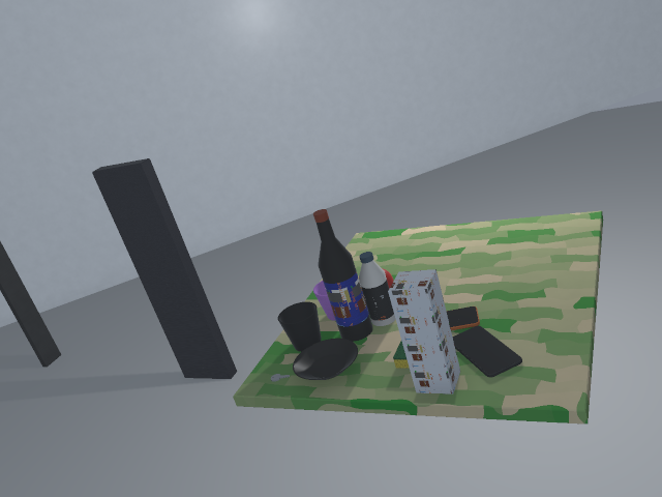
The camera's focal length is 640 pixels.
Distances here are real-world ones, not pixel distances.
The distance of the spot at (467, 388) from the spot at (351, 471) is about 1.32 m.
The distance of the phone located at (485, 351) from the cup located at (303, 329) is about 0.40 m.
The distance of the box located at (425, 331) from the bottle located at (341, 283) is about 0.29 m.
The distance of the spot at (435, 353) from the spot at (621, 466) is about 1.27 m.
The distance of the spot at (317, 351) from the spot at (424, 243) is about 0.52 m.
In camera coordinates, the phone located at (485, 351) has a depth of 1.24 m.
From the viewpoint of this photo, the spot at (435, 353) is 1.13 m away.
